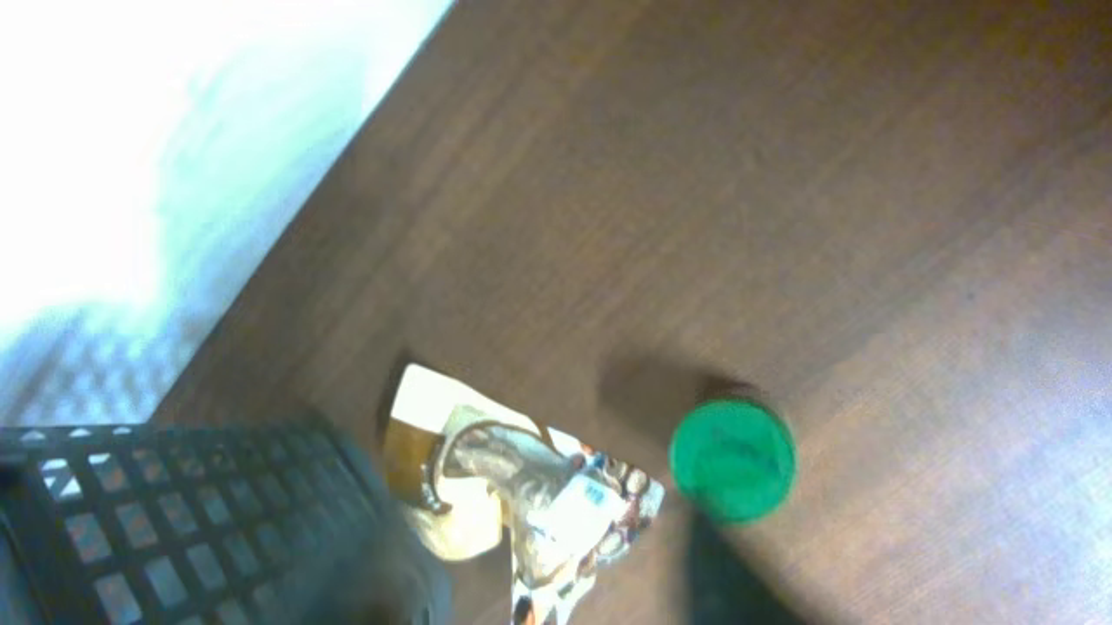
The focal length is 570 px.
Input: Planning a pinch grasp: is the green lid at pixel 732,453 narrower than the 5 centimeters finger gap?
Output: No.
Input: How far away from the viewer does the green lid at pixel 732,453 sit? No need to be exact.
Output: The camera is 30 centimeters from the green lid at pixel 732,453.
